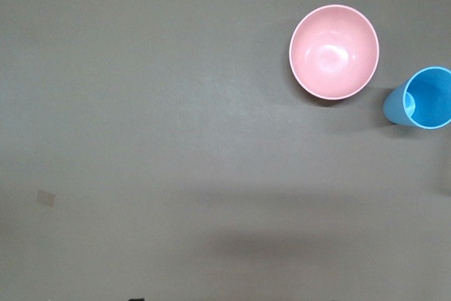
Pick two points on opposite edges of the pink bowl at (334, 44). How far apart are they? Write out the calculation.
True size: about 13.4 cm
Edge pixels: (289, 52), (378, 52)
Size in pixels = 378 - 289 = 89 px
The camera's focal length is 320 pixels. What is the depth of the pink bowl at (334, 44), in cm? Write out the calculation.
Depth = focal length * true size / size in pixels = 320 * 13.4 / 89 = 48.2 cm
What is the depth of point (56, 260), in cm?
57.0
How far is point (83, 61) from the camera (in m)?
0.516
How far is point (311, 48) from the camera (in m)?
0.497
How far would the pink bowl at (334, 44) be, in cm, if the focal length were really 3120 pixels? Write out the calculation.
Depth = focal length * true size / size in pixels = 3120 * 13.4 / 89 = 469.8 cm
